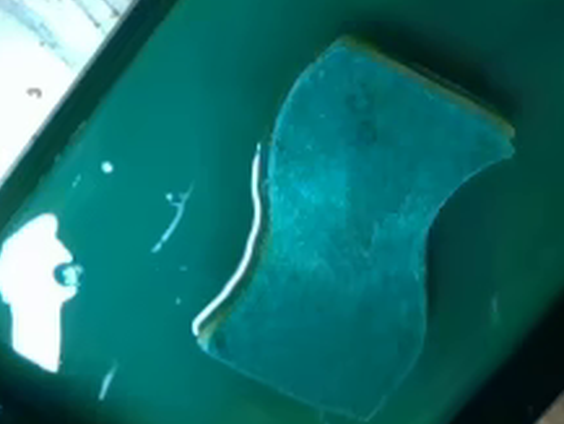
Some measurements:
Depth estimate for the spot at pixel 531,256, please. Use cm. 30 cm
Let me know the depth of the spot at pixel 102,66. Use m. 0.27 m
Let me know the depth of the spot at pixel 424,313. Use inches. 11 in
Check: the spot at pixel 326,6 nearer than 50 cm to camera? Yep
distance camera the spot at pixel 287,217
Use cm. 28 cm
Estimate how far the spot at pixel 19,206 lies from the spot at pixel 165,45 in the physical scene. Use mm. 75 mm
